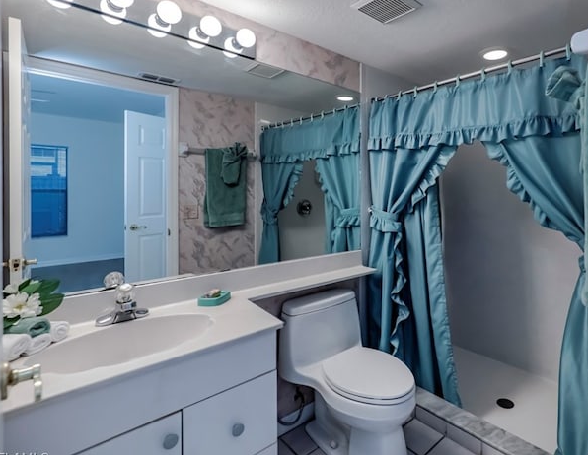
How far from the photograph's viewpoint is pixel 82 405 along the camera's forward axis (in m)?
0.79

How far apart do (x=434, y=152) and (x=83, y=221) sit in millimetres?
1726

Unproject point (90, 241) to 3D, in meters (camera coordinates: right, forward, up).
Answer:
(-0.79, 1.23, -0.06)

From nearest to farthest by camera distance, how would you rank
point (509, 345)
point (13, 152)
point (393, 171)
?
point (13, 152) < point (393, 171) < point (509, 345)

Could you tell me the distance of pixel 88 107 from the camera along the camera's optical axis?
1195 mm

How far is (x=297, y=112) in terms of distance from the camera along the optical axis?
6.19 feet

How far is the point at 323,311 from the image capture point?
5.69 feet

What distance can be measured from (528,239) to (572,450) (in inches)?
54.3

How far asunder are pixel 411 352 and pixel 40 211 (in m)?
2.07

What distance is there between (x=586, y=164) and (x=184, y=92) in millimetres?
1515

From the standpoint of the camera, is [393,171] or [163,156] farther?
[393,171]

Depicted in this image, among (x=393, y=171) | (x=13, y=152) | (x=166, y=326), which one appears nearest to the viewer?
(x=13, y=152)

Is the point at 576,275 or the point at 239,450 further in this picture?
the point at 576,275

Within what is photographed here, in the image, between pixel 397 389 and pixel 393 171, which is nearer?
pixel 397 389

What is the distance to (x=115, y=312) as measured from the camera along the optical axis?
116cm

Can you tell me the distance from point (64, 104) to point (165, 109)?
0.38m

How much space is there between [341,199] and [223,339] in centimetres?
132

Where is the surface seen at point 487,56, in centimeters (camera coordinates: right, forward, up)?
(122, 207, 108)

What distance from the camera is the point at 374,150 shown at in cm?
208

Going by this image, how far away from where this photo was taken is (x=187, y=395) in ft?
3.19

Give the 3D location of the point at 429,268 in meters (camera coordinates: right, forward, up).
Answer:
(0.79, 1.91, -0.24)

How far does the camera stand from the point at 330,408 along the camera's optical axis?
1450 millimetres

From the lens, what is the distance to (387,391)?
1.37 metres
